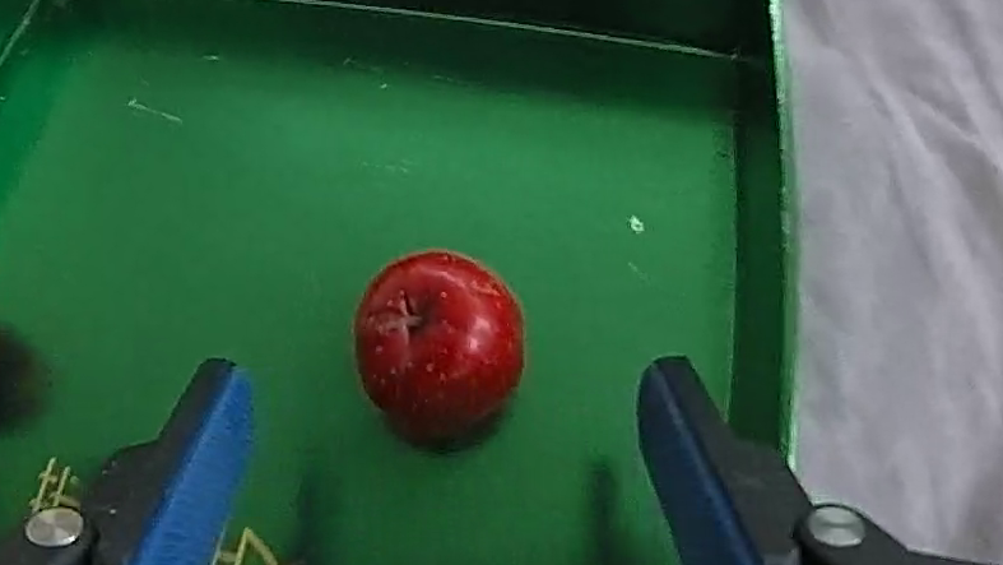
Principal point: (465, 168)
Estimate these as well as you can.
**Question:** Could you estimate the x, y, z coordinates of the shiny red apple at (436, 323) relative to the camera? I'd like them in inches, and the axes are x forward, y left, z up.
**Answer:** (5.2, 0.1, -1.0)

